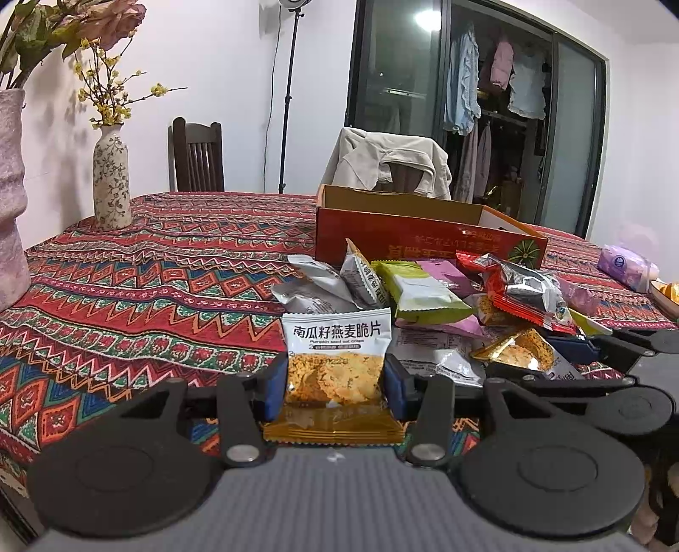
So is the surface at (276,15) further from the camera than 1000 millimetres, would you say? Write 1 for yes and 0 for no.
1

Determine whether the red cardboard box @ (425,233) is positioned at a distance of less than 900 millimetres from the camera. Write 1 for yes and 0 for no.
1

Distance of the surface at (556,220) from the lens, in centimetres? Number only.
228.4

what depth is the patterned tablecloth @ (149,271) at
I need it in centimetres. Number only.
31.9

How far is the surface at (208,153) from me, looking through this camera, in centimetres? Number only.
109.1

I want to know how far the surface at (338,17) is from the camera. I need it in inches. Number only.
61.1

